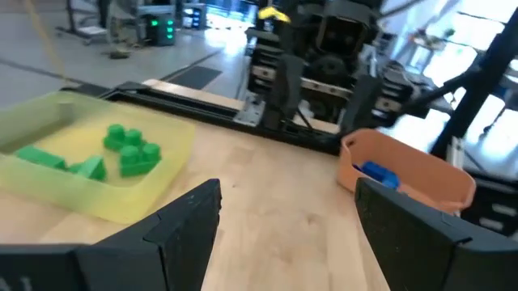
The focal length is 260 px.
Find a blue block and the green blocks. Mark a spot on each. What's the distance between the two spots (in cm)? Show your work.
Blue block: pixel (379, 171), depth ~ 49.9 cm
Green blocks: pixel (129, 147), depth ~ 39.7 cm
Difference across the image ~ 42.7 cm
Depth difference = 49.9 - 39.7 = 10.2 cm
Total distance = sqrt(difference across the image**2 + depth difference**2) = sqrt(42.7**2 + 10.2**2) = 43.9 cm
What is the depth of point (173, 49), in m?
4.55
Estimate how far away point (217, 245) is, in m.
0.32
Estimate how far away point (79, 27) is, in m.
4.10
